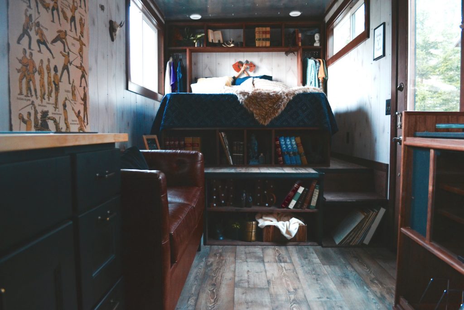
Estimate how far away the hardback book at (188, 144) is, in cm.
331.2
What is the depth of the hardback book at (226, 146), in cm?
325.2
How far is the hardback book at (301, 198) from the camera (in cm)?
276.6
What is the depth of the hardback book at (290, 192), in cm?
277.7
